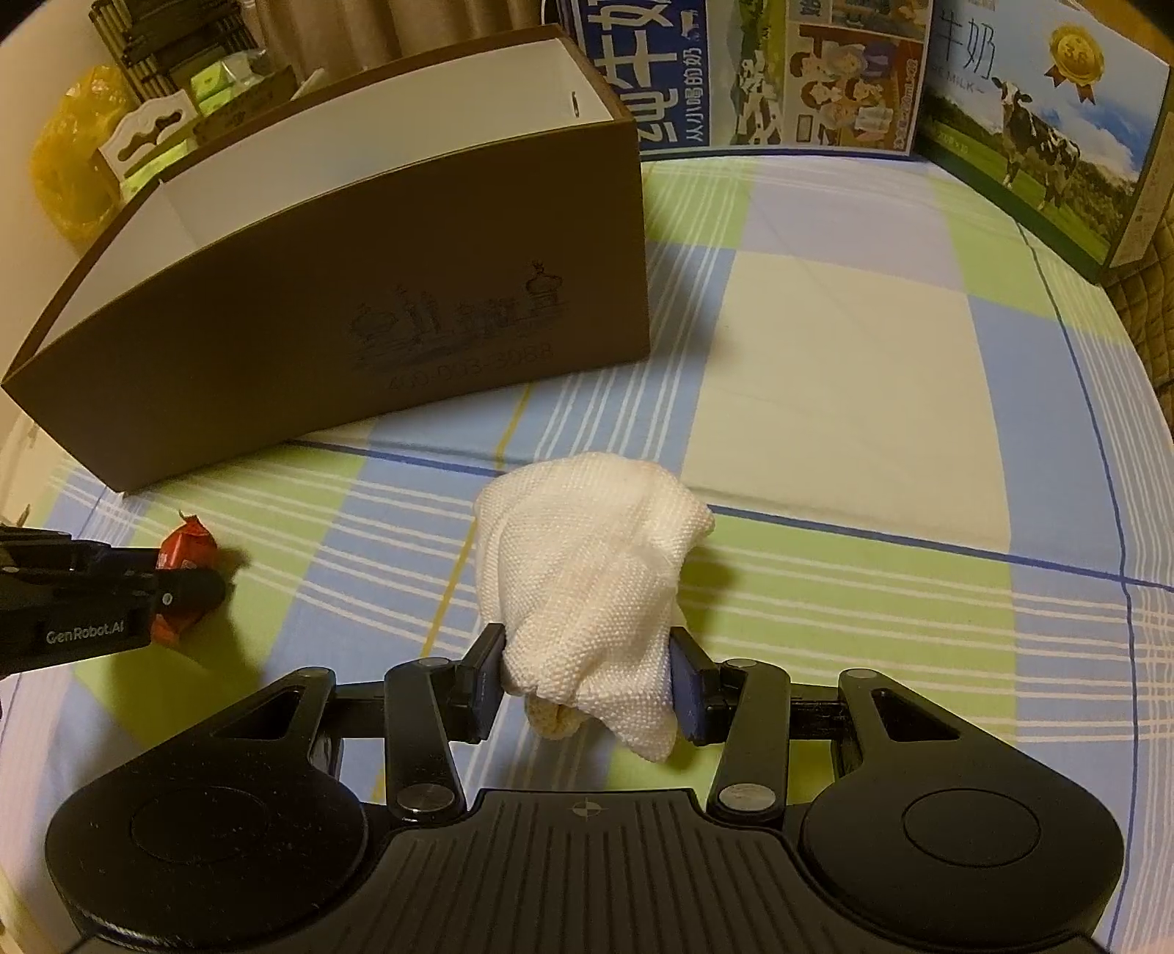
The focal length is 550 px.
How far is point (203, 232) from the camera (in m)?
0.34
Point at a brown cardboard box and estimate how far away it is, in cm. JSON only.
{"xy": [430, 227], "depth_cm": 17.1}
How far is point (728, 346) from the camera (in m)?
0.25
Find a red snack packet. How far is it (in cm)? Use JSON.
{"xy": [189, 548], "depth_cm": 20.0}
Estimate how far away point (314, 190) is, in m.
0.35
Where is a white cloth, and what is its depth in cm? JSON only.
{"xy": [585, 541], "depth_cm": 13.4}
